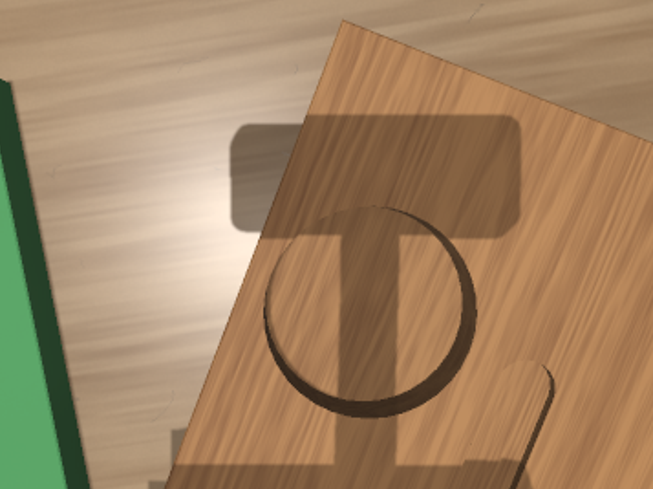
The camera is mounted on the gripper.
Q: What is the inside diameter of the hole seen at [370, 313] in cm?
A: 5.3
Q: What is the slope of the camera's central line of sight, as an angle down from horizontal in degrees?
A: 86
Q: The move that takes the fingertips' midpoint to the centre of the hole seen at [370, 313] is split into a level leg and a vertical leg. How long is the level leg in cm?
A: 4.7
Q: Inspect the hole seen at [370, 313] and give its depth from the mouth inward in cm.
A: 1.7
